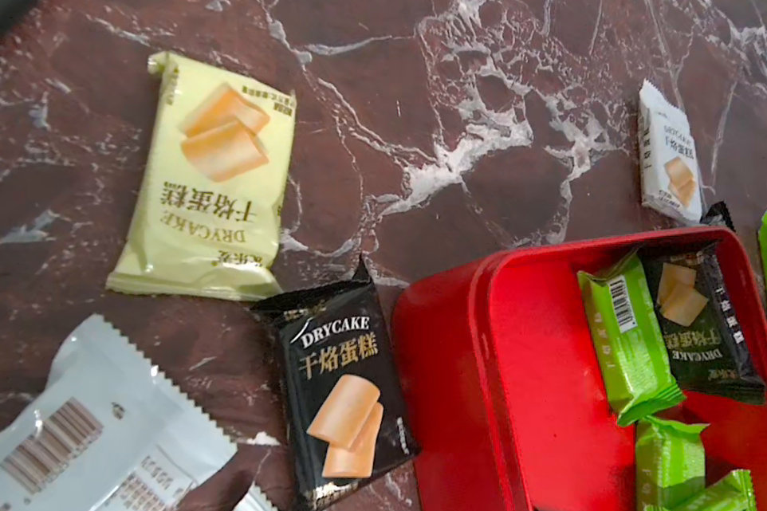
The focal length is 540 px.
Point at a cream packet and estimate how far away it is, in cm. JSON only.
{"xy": [204, 233], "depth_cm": 17.4}
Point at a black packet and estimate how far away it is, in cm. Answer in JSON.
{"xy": [327, 320], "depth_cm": 18.4}
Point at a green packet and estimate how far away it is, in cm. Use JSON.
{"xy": [619, 307], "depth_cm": 27.8}
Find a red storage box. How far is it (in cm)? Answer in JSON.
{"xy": [491, 443], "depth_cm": 17.3}
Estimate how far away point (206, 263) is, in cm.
17.1
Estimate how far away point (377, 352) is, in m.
0.195
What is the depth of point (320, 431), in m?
0.178
